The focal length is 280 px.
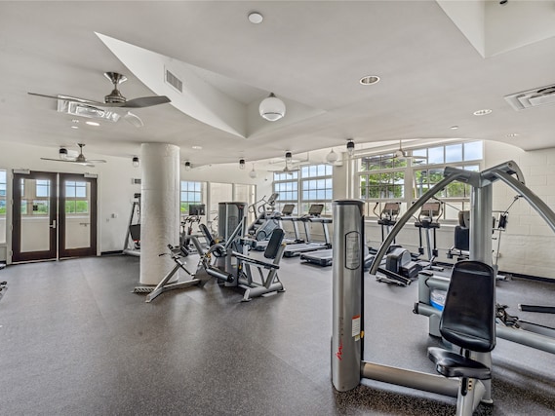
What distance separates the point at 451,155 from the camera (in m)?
7.17

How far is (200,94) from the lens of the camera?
13.3ft

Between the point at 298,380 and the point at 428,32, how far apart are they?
2.78 meters

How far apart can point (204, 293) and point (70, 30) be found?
384 centimetres

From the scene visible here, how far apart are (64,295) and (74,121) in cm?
276

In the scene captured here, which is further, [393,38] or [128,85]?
[128,85]

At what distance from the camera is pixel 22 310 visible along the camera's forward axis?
3858 millimetres

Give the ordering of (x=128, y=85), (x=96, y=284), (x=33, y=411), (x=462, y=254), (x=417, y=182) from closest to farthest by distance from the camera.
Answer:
(x=33, y=411), (x=128, y=85), (x=96, y=284), (x=462, y=254), (x=417, y=182)

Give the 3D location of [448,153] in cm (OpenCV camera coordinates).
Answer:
(432, -138, 723)

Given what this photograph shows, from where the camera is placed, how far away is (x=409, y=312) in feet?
12.8

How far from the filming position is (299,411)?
78.4 inches

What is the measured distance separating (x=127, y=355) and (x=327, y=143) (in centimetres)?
461

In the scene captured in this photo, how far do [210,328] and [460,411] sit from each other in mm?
2510

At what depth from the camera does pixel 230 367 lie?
2528mm

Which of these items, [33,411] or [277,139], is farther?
[277,139]

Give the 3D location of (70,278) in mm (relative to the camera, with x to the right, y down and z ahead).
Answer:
(-4098, 1391, 5557)

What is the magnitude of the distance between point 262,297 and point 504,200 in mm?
5498

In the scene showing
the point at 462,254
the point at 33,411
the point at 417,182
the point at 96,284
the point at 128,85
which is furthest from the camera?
the point at 417,182

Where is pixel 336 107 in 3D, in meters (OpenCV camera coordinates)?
(0.72, -1.21, 3.44)

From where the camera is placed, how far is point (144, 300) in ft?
14.1

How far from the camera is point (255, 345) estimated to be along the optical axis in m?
2.93

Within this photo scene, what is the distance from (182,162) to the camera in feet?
26.7
